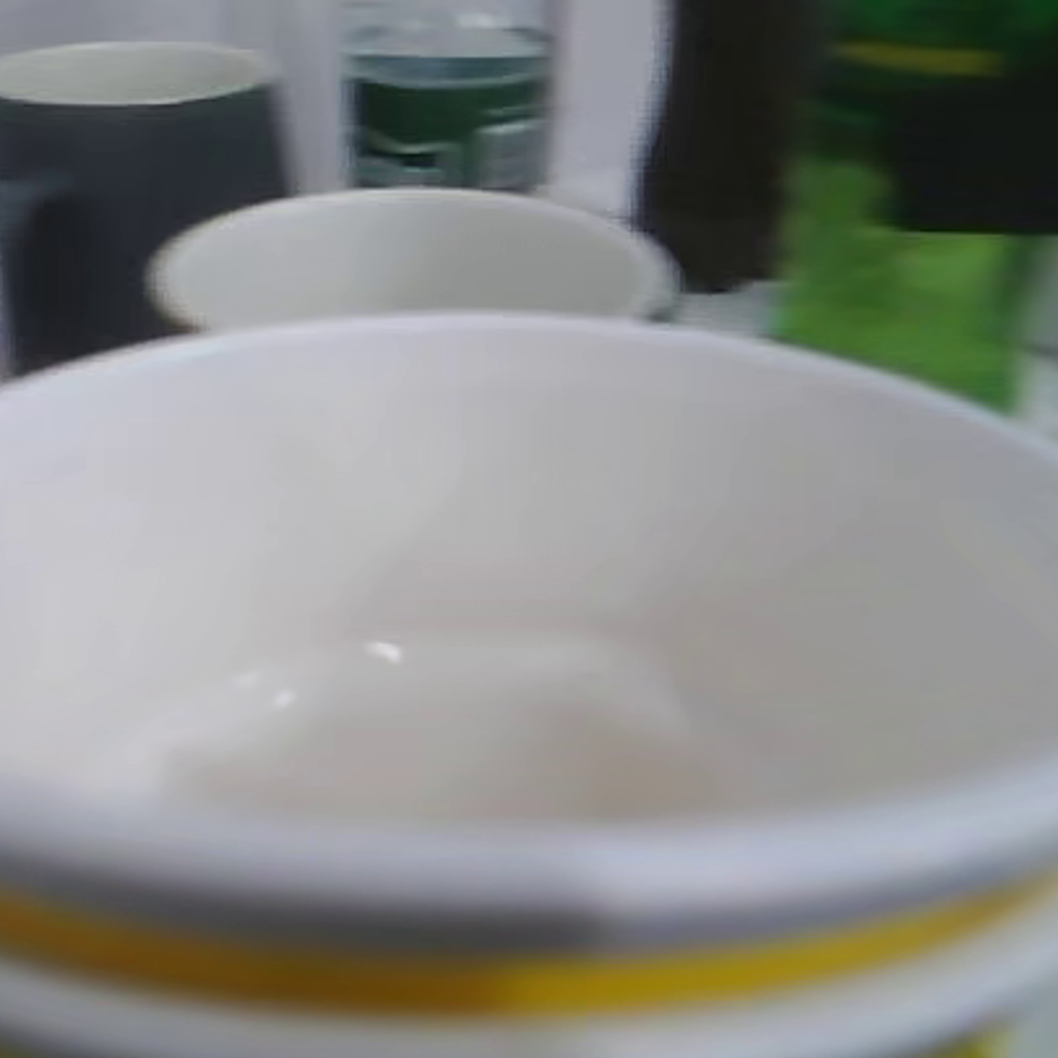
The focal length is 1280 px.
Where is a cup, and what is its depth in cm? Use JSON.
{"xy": [347, 254], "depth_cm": 23.2}
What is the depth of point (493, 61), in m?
0.351
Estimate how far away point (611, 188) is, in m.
0.544
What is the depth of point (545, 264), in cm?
22.4
